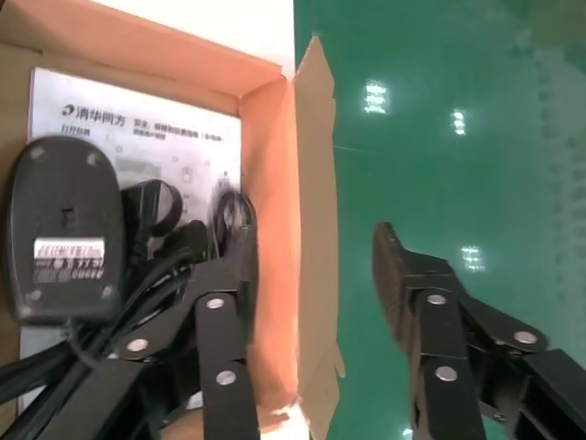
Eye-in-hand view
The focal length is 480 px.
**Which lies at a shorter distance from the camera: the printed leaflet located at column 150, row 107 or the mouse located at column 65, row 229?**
The mouse.

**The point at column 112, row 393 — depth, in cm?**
~9.4 centimeters.

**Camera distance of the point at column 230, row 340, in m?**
~0.110 meters.

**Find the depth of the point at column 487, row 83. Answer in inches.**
~87.9 inches.

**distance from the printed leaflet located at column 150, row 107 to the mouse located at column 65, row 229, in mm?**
~107 millimeters.

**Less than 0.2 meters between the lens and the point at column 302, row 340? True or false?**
False.

